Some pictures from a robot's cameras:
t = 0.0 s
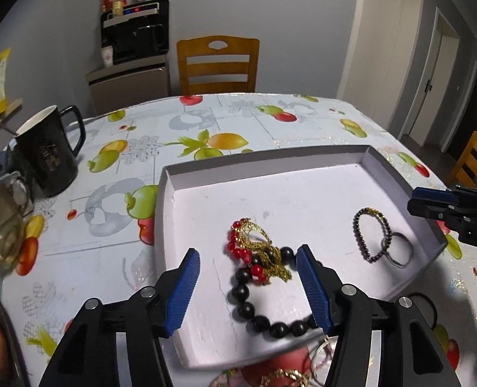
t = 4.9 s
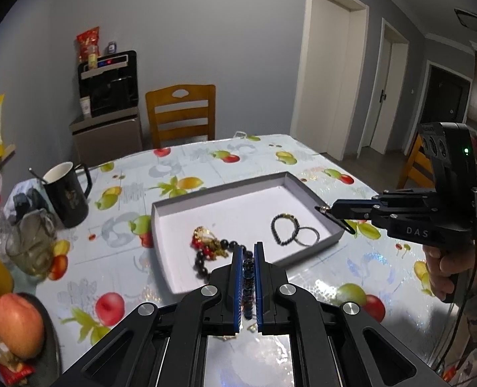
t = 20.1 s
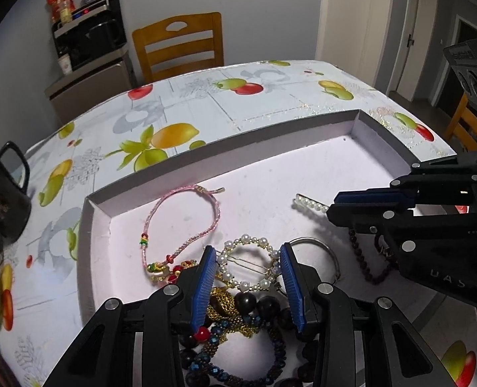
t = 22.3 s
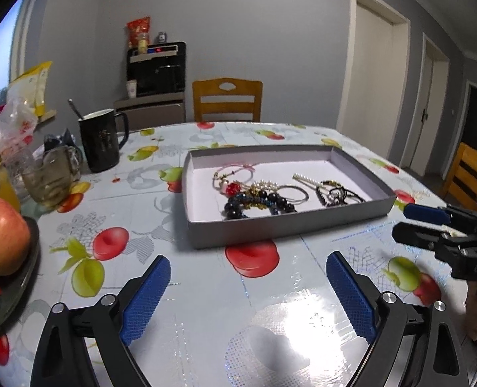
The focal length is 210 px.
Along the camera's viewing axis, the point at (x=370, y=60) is 133.9 cm out.
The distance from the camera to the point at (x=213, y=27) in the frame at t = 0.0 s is 90.2 cm.
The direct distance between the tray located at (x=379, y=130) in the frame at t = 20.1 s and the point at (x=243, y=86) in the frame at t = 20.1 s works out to 23.1 cm.
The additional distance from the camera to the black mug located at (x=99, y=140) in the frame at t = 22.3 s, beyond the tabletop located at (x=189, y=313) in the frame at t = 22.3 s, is 17.9 cm.
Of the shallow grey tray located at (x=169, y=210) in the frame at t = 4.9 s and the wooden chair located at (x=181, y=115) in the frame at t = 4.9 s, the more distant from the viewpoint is the wooden chair.
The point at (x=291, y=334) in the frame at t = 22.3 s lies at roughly 12.9 cm from the camera.
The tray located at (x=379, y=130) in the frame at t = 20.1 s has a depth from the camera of 17.6 cm.
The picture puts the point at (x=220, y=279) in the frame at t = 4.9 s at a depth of 8.8 cm.
